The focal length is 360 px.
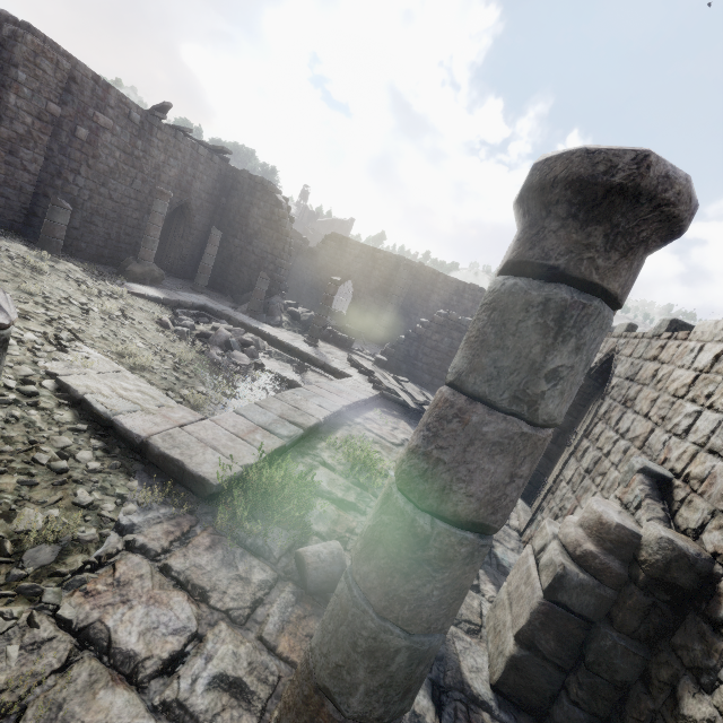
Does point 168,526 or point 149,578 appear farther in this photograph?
point 168,526

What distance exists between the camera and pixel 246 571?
3977 millimetres

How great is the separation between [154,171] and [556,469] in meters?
20.2

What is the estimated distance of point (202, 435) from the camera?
18.0 feet

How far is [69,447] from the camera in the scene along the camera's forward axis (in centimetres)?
444

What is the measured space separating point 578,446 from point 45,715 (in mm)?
7586

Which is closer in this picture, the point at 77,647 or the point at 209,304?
the point at 77,647

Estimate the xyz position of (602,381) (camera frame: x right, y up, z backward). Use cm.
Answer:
(532, -44, -798)

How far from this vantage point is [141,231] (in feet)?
58.0

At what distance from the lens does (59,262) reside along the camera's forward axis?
10266 mm

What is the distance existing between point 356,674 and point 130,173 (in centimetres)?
2021

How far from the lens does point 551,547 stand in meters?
3.98

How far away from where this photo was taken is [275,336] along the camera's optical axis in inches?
556

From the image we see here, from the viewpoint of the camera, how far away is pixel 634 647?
327 cm

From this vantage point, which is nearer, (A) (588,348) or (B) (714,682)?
(A) (588,348)

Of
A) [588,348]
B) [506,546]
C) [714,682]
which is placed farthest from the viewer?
[506,546]

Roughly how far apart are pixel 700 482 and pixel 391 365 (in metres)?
15.3

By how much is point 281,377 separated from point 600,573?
9.36 meters

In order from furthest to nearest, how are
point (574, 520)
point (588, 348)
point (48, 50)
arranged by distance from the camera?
point (48, 50) > point (574, 520) > point (588, 348)

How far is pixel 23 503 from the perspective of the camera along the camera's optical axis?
11.6 ft

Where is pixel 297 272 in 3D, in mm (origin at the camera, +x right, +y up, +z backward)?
(-5393, 7494, -30547)

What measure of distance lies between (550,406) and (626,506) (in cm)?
377

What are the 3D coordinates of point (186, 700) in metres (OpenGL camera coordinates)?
(-1.30, -2.53, -2.70)
